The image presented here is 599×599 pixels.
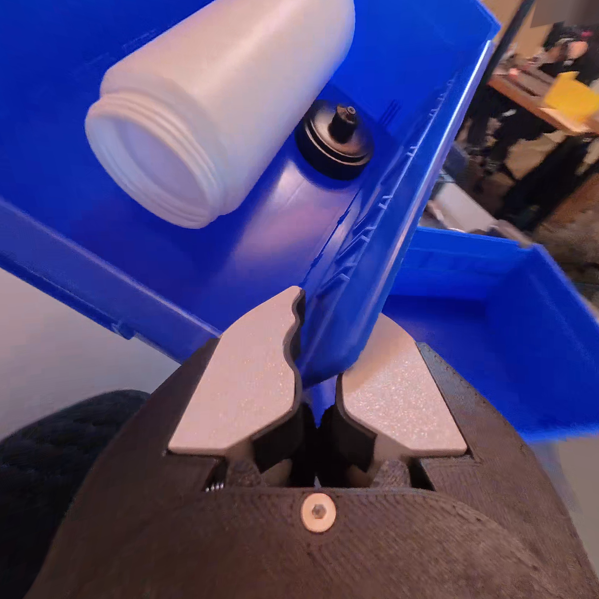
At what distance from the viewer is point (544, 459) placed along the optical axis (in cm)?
29.0

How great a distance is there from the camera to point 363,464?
7.1 centimetres

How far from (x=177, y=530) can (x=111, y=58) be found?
257 mm

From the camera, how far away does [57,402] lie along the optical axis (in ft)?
0.78

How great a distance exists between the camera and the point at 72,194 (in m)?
0.17

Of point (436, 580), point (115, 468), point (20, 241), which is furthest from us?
point (20, 241)

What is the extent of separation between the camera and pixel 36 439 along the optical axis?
208 mm

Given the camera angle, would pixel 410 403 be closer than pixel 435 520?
No

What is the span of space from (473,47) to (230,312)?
0.856 ft

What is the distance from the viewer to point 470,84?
166mm

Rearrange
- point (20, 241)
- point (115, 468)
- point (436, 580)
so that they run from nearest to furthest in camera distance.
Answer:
1. point (436, 580)
2. point (115, 468)
3. point (20, 241)

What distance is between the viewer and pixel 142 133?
0.13 meters

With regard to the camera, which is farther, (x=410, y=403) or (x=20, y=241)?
(x=20, y=241)

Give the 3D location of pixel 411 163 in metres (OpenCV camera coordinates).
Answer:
(0.058, -0.069, 0.147)

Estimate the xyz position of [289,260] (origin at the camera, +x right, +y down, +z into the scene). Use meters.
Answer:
(-0.006, -0.026, 0.197)

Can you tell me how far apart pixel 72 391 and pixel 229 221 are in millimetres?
192

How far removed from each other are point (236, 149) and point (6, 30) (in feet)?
0.40

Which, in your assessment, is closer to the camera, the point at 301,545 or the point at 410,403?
the point at 301,545

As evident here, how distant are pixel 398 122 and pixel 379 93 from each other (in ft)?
0.10

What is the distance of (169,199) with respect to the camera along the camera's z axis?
0.498 feet

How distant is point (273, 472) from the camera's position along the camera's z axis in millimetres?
175

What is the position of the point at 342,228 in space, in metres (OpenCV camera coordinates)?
(0.032, -0.050, 0.207)

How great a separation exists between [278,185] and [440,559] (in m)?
0.21
